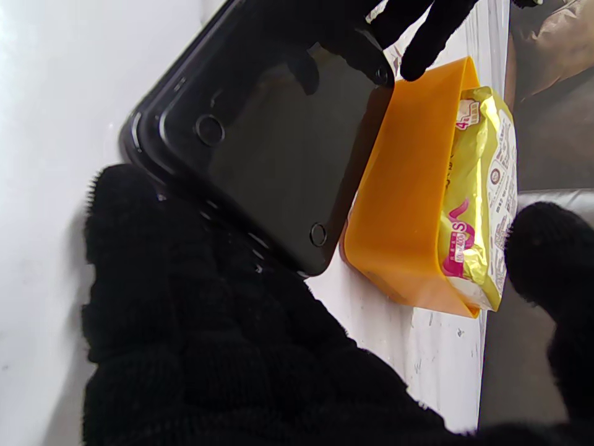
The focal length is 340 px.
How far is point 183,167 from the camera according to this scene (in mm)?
105

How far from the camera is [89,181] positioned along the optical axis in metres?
0.115

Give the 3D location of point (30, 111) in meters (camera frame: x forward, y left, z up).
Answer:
(0.103, 0.081, 0.034)

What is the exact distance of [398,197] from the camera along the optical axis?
0.679 feet

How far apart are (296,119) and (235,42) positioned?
0.036 metres

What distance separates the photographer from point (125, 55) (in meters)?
0.125

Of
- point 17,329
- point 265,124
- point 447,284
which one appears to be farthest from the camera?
point 447,284

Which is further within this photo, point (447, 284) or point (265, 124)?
point (447, 284)

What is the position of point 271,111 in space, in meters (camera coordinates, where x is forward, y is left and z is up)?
(0.131, 0.010, 0.043)

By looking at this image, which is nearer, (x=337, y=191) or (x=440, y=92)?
(x=337, y=191)

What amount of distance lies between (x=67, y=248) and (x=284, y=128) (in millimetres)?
87

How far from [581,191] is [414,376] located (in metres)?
0.406

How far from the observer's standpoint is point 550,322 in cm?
43.2

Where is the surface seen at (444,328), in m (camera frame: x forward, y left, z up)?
(0.356, -0.157, -0.112)

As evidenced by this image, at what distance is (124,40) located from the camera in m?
0.124

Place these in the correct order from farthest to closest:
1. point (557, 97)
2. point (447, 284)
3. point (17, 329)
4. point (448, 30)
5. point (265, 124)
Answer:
point (557, 97) → point (448, 30) → point (447, 284) → point (265, 124) → point (17, 329)

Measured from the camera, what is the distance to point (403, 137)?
0.228 m

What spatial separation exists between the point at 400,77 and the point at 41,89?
0.846 feet

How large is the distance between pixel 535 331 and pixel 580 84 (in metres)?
0.441

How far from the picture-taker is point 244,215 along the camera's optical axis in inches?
4.67

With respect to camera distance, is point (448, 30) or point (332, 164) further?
point (448, 30)

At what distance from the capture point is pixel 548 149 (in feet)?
1.791

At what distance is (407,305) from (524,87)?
1.965ft
